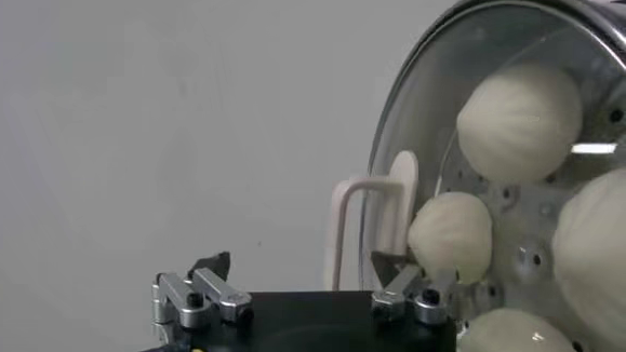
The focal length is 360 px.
In this image, the depth of the baozi is roughly 20.5 cm.
The true width of the baozi is 6.4 cm.
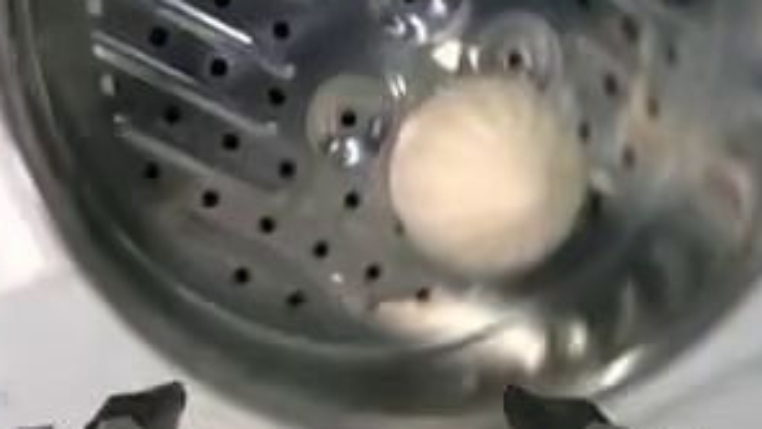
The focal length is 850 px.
In this image, the depth of the basket is roughly 31.2 cm.
The true width of the pale bun is 7.0 cm.
